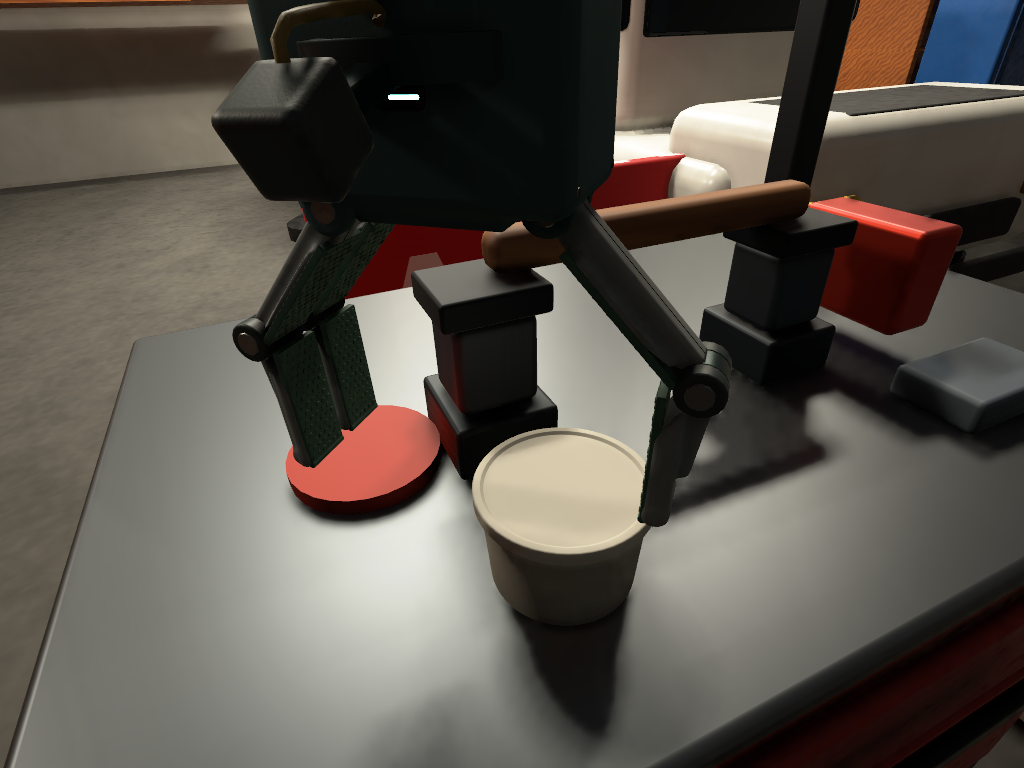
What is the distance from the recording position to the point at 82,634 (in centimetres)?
34.9

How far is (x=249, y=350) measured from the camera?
10.18 inches

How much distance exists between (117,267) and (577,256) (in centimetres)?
439.6

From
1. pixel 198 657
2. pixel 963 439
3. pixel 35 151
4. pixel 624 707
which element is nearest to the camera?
pixel 624 707

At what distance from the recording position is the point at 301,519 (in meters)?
0.43

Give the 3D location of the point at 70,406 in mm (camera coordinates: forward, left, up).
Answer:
(2239, 1783, -91)

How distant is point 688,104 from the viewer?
2.67 metres

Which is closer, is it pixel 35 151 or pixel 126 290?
pixel 126 290

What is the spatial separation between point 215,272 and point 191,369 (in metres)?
3.32

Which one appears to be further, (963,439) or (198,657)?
(963,439)

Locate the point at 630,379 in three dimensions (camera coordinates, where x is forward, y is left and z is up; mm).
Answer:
(583, -125, 5)

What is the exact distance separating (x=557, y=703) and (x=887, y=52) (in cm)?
627.3

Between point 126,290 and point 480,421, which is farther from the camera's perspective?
point 126,290

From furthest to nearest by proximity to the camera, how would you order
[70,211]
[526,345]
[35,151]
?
[35,151] → [70,211] → [526,345]

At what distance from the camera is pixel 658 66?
99.14 inches

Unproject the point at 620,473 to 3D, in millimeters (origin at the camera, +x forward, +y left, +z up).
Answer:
(351, -69, -57)

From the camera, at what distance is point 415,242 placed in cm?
185.4

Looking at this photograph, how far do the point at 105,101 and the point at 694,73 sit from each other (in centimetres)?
637.4

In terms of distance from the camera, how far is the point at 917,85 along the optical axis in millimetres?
2455

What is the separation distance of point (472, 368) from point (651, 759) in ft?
0.88

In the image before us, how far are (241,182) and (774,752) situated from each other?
6.60 metres

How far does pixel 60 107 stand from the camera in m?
5.81

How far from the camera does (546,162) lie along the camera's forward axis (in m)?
0.16
